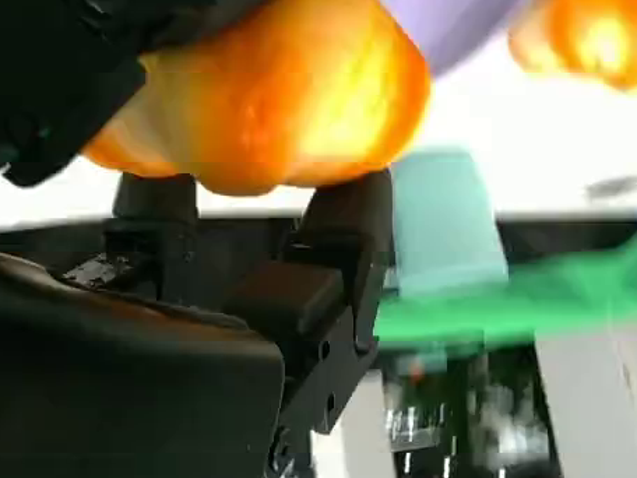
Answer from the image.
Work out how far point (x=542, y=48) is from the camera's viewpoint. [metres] The camera is 0.249 m from point (x=542, y=48).
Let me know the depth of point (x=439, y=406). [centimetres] Point (x=439, y=406) sits about 404.0 cm away.
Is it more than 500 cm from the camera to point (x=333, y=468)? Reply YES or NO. NO
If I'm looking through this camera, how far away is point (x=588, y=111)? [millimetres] I'd estimate 372 mm.
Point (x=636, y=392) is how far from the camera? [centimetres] The camera is 221.2 cm from point (x=636, y=392).
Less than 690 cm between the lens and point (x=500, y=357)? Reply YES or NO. YES
